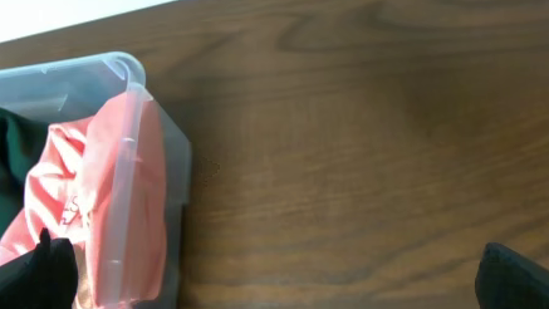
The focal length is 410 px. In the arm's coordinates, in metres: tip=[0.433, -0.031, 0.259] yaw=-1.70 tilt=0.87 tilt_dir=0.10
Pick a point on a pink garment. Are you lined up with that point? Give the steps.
Pink garment: pixel (67, 190)
Going straight down, the gripper lands at: (359, 295)
Offset right in the picture ≈ -0.208 m
Offset up in the picture ≈ 0.071 m
Picture right, in the arm's axes = (cos(yaw), sin(yaw)) = (cos(-1.70), sin(-1.70)) = (-0.129, -0.992)
Picture up, in the arm's axes = (-sin(yaw), cos(yaw)) = (0.992, -0.129)
Move = offset right × picture right + offset up × picture up = -0.208 × (-0.129, -0.992) + 0.071 × (0.992, -0.129) = (0.097, 0.197) m
Target = tip + move = (0.433, -0.031) + (0.097, 0.197) = (0.530, 0.166) m
Distance to move = √(0.097² + 0.197²) = 0.220 m
Lined up (within 0.02 m)? 0.220 ≥ 0.02, so no
